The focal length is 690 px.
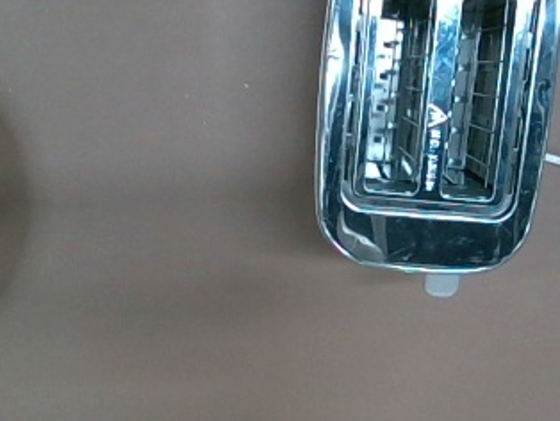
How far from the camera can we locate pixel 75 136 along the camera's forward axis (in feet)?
2.15

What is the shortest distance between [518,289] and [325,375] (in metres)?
0.21

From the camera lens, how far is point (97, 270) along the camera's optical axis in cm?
67.9

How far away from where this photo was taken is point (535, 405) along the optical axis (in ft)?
2.20

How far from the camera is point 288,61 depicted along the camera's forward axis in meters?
0.63

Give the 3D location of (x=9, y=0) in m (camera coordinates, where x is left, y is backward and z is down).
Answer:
(0.235, -0.637, -0.184)

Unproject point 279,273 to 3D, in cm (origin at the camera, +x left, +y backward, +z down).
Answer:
(-0.1, -66.5, 6.0)

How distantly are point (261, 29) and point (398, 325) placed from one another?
307 mm

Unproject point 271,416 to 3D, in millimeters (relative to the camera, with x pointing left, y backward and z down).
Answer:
(6, -695, 204)

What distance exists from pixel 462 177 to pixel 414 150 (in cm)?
4.8

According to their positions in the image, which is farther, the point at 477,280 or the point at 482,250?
the point at 477,280

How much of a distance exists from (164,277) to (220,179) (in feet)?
0.36

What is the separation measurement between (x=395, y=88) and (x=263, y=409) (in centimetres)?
35.8

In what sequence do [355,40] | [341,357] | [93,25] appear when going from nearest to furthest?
[355,40] → [93,25] → [341,357]

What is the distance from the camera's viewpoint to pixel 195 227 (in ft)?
2.17

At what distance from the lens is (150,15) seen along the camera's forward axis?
0.63m

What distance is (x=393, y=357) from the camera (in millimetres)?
673

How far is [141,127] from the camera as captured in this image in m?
0.65

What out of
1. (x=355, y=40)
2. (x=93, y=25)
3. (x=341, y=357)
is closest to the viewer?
(x=355, y=40)

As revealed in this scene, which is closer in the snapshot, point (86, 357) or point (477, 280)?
point (477, 280)

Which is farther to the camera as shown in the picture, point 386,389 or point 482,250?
point 386,389

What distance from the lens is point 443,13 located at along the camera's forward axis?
0.44m

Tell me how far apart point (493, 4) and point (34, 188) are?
1.443 feet
